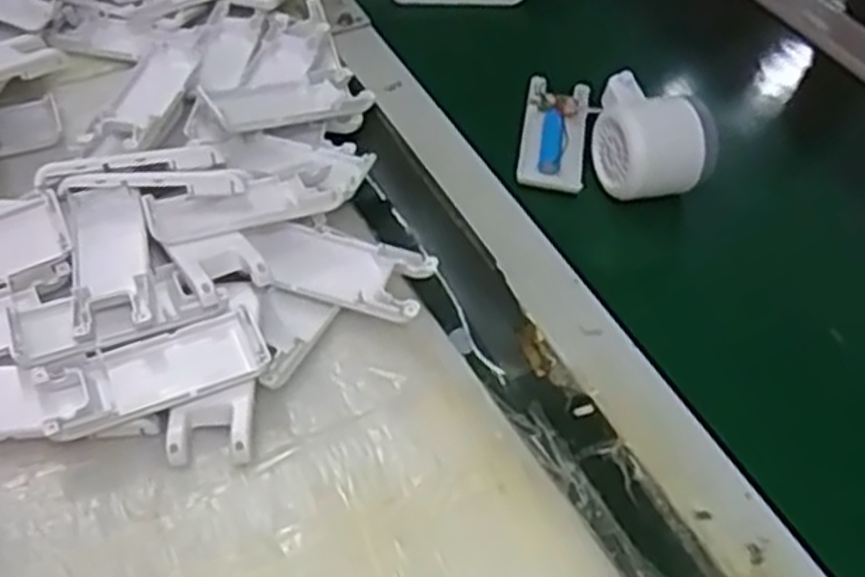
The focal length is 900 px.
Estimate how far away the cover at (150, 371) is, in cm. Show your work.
Edge pixels: (39, 408), (263, 336)
True size: about 11.1 cm
Size in pixels = sqrt((263 - 39)^2 + (408 - 336)^2) = 235 px
Depth = focal length * true size / size in pixels = 900 * 11.1 / 235 = 42.5 cm
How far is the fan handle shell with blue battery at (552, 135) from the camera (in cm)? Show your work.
Edge pixels: (578, 84), (562, 193)
True size: about 7.1 cm
Size in pixels = sqrt((578 - 562)^2 + (193 - 84)^2) = 110 px
Depth = focal length * true size / size in pixels = 900 * 7.1 / 110 = 58.1 cm
